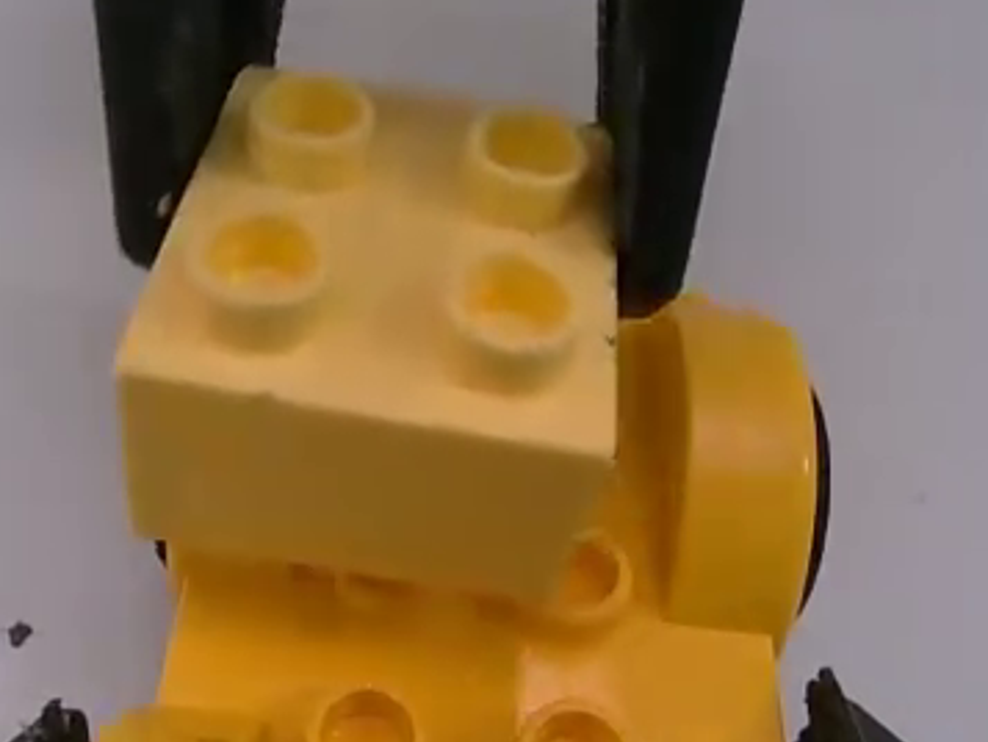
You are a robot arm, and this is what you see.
Width-wise, the pale-yellow studded plastic block at (x=366, y=358) comes in at 1.3in.
The depth at the pale-yellow studded plastic block at (x=366, y=358) is 2.9in.
